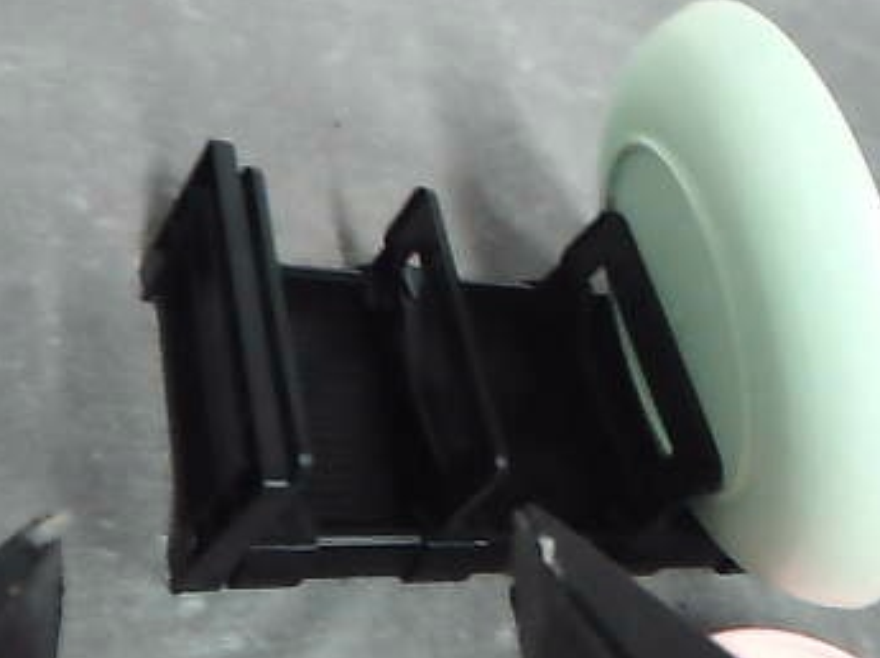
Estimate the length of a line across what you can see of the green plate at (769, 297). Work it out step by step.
Actual size ≈ 18.6 cm
Opposite edges: (685, 6), (864, 605)
Size in the image = √((864 − 685)² + (605 − 6)²) = 625 px
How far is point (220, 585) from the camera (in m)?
0.363
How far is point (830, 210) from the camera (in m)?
0.292
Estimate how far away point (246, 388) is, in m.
0.321
